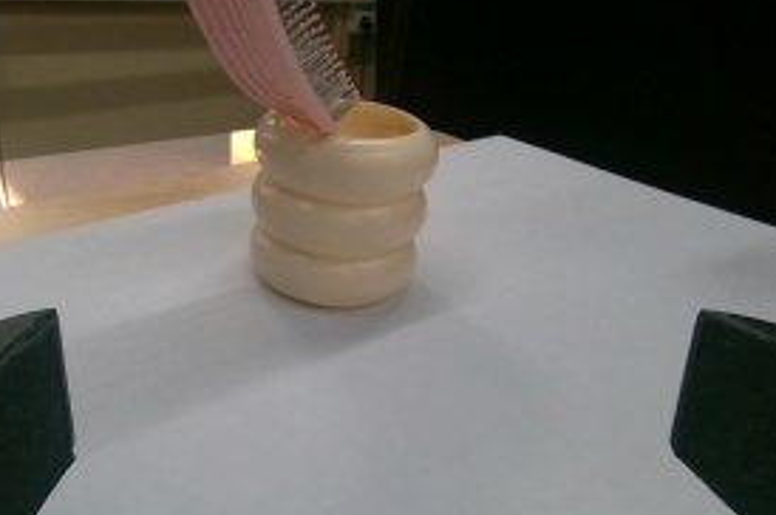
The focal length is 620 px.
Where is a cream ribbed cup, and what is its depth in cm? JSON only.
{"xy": [338, 188], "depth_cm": 31.5}
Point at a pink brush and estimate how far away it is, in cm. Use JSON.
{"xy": [261, 26], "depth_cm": 26.5}
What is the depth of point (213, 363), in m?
0.311
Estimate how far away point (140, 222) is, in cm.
43.8
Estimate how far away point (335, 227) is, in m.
0.328
